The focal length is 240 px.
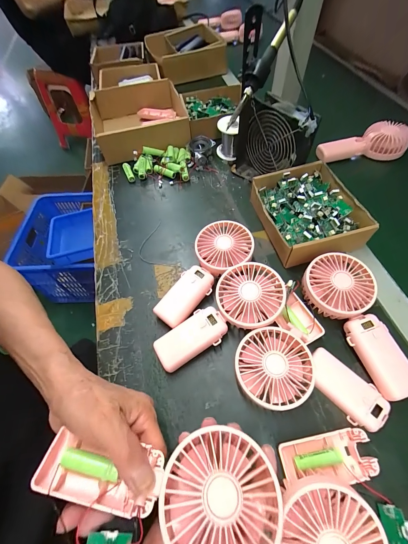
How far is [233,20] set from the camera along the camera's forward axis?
36.26 inches

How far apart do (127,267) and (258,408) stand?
28.3 cm

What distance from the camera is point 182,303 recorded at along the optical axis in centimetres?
34.5

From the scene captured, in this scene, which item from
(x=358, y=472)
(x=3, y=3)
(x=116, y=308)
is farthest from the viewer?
(x=3, y=3)

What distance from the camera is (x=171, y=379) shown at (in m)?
0.317

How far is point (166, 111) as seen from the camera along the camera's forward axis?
0.610 metres

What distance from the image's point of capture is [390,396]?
277mm

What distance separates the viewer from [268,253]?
40.5cm

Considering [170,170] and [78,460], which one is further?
[170,170]

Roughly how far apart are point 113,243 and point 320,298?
34.3 centimetres

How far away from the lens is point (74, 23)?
1042 mm

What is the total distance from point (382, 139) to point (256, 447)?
59.9cm

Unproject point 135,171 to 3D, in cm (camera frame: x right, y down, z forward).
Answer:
(-14.6, -21.4, 51.7)

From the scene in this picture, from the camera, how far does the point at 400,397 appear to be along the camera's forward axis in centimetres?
27.3

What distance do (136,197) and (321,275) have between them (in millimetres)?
370

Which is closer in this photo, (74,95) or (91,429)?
(91,429)

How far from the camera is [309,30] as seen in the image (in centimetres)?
38.2

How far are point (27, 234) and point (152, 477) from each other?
1108mm

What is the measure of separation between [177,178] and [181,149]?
87 millimetres

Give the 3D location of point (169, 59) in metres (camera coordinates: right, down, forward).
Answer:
(-0.091, -0.556, 0.638)

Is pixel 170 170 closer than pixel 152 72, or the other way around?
pixel 170 170

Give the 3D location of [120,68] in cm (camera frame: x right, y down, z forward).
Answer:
(-22.9, -55.9, 67.0)

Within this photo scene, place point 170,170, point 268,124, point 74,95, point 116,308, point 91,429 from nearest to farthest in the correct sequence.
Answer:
point 91,429 < point 116,308 < point 268,124 < point 170,170 < point 74,95
